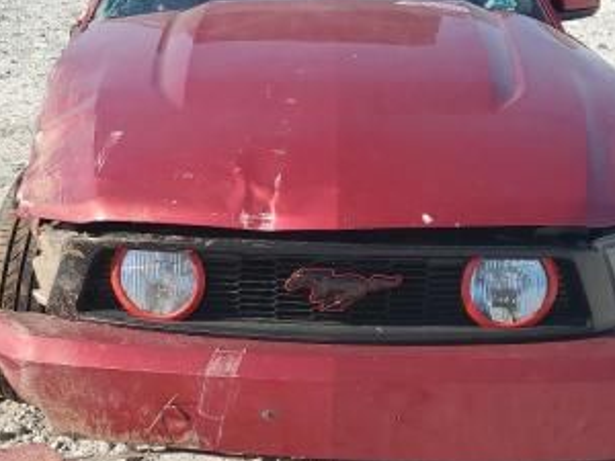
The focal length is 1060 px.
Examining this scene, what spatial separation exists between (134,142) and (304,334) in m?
0.58

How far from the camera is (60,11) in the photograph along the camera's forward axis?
15.6m

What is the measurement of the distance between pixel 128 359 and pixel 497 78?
115 centimetres

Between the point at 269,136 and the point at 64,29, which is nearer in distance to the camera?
the point at 269,136

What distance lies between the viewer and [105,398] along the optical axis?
7.05ft

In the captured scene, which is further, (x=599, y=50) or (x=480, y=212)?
(x=599, y=50)

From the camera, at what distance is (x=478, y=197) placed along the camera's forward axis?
2156 millimetres

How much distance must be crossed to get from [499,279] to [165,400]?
2.37ft

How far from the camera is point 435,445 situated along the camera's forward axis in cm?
209

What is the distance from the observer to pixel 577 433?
6.91 feet

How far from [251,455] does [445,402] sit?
41 cm

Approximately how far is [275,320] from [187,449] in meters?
0.32

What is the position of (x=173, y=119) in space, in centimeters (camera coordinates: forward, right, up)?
(240, -30, 25)

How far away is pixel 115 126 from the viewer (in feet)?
7.89

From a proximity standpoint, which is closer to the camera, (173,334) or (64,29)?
(173,334)

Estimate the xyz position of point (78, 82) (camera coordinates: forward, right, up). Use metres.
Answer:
(2.71, -0.58, 0.38)

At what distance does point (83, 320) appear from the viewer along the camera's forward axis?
2.25 meters

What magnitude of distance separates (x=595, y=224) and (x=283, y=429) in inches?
30.0

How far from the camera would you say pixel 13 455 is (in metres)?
2.56

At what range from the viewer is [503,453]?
6.91 feet

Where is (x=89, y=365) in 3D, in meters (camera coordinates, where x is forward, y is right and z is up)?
(2.15, -0.44, -0.28)
